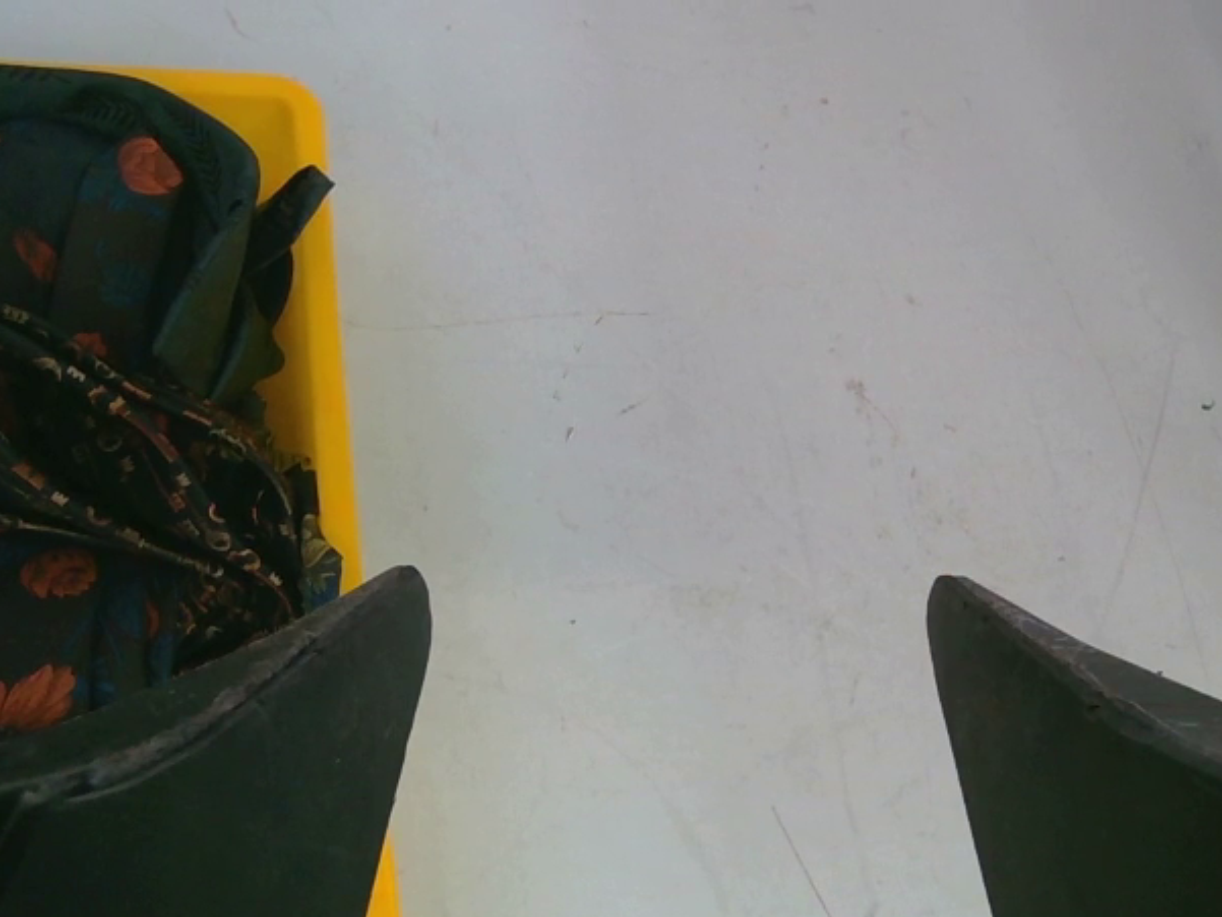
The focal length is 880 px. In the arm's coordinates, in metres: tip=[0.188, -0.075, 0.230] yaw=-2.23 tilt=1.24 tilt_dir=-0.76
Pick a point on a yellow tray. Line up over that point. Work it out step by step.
Yellow tray: pixel (257, 102)
Spot straight below the gripper: (526, 718)
Offset right in the picture ≈ -0.123 m
Offset up in the picture ≈ 0.224 m
Picture right, in the arm's axes = (cos(yaw), sin(yaw)) = (cos(-2.23), sin(-2.23)) = (-0.612, -0.790)
Picture up, in the arm's axes = (-sin(yaw), cos(yaw)) = (0.790, -0.612)
Move = offset right * picture right + offset up * picture up = -0.123 * (-0.612, -0.790) + 0.224 * (0.790, -0.612) = (0.252, -0.040) m
Goal = tip + move = (0.188, -0.075) + (0.252, -0.040) = (0.440, -0.115) m
Length of the move = sqrt(0.252^2 + (-0.040)^2) = 0.255 m
Lined up before moving (within 0.02 m)? 0.255 >= 0.02, so no
